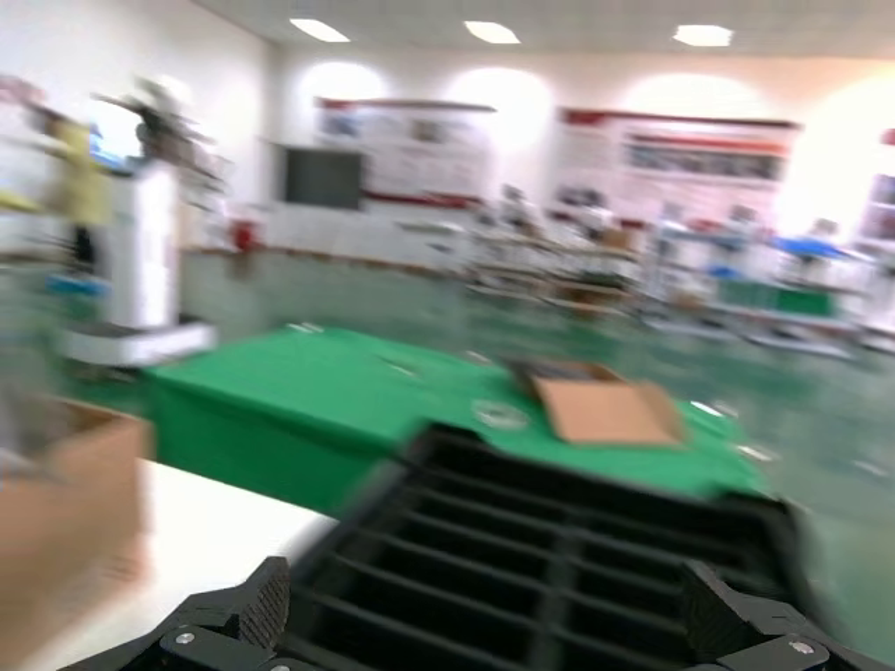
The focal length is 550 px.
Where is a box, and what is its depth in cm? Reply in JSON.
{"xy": [70, 520], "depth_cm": 41.9}
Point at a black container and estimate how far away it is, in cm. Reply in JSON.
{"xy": [477, 559], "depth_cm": 41.6}
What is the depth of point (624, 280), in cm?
656.1
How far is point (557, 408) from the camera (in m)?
1.099
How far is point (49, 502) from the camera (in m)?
0.399
